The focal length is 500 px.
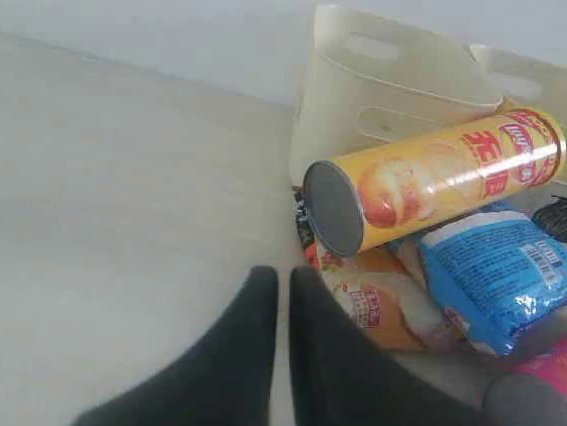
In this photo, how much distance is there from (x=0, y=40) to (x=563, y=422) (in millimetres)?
690

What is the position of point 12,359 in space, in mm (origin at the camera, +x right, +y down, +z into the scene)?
(-154, 83, 292)

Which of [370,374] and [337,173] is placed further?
[337,173]

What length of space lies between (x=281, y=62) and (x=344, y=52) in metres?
0.082

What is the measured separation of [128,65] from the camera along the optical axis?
2.132ft

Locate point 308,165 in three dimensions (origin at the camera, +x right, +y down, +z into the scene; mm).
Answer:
(23, -45, 468)

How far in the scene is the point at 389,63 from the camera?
63.0cm

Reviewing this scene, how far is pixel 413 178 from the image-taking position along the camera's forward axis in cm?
32.8

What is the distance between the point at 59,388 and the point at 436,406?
10.85 inches

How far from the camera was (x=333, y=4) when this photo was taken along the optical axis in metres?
0.590

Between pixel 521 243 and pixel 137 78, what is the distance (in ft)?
1.577

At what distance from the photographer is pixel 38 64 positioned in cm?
59.1

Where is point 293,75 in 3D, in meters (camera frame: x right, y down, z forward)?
(0.013, -0.183, 0.651)

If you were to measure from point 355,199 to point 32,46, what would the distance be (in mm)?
515

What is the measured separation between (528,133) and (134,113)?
395 mm

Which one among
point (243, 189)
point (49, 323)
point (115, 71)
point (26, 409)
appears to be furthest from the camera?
point (115, 71)

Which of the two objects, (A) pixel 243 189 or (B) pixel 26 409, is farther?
(A) pixel 243 189

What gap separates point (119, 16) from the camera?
0.621 meters

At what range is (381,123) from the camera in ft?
1.421

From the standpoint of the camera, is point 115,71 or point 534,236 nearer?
point 534,236

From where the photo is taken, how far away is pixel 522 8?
0.584 m

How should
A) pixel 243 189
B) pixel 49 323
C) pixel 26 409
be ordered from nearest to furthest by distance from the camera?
pixel 26 409 < pixel 49 323 < pixel 243 189

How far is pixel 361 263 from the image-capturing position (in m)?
0.370
